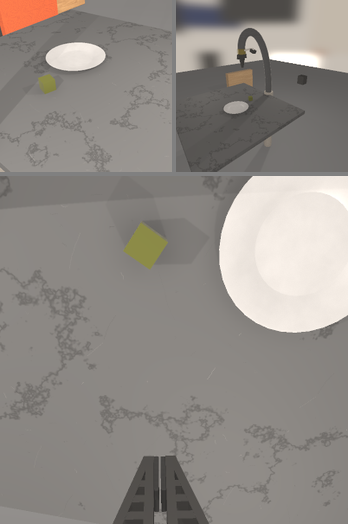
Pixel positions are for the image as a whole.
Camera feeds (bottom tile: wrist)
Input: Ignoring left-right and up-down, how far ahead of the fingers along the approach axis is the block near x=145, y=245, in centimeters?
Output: 25.8 cm
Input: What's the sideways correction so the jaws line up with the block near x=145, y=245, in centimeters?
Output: left: 1.1 cm
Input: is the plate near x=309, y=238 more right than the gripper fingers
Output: yes
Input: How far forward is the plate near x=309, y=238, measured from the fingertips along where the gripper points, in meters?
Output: 0.289 m
